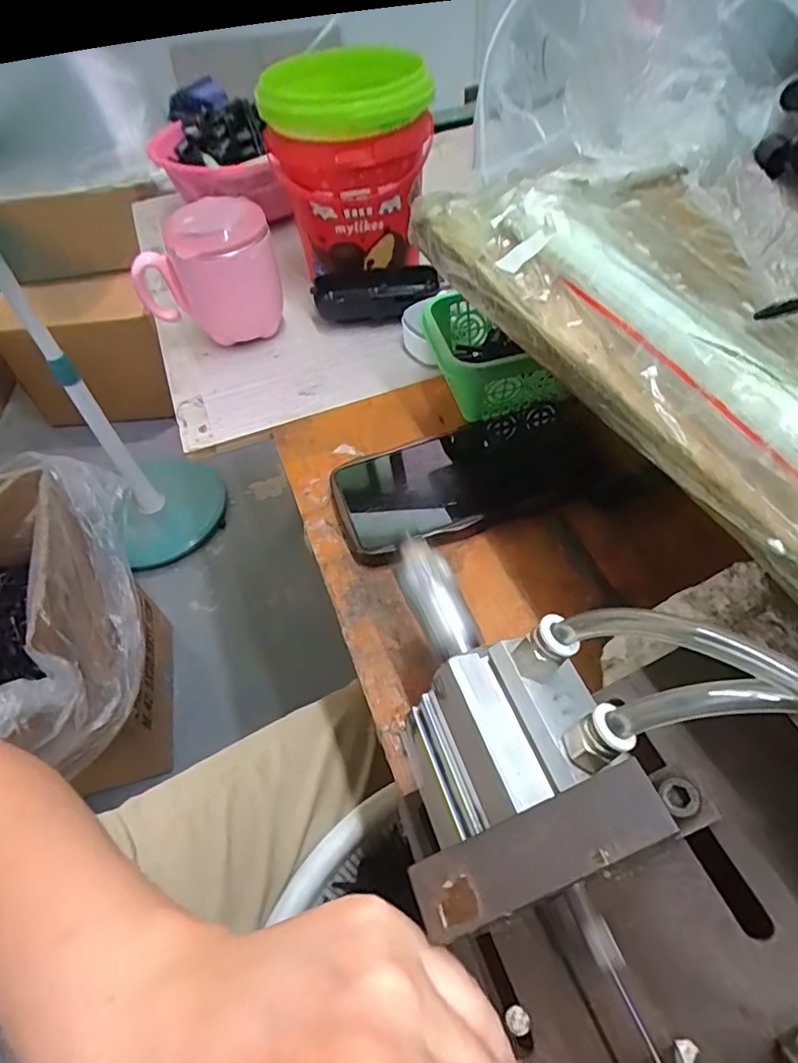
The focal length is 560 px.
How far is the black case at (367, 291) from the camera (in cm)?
49.0
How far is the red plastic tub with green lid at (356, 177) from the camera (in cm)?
48.6
